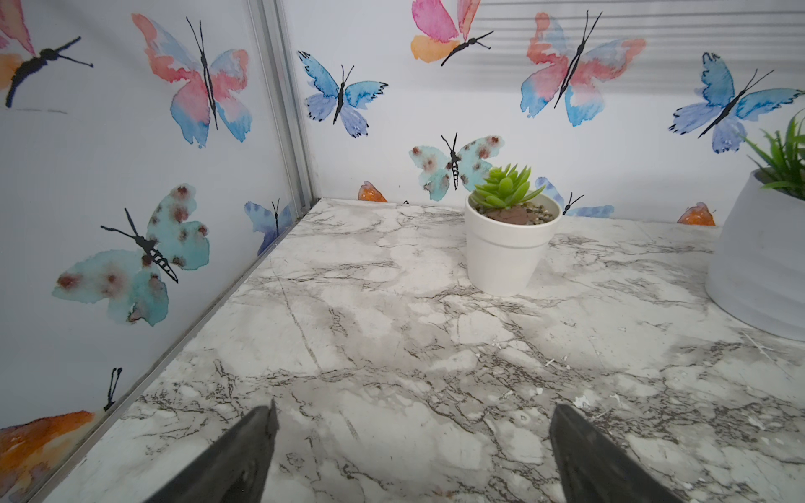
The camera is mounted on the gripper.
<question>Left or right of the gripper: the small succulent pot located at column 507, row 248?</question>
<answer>right</answer>
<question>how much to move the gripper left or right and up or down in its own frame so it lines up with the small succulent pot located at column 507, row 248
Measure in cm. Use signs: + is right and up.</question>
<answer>(9.5, -2.5)</answer>
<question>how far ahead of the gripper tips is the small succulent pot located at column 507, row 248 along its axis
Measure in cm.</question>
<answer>17.7</answer>
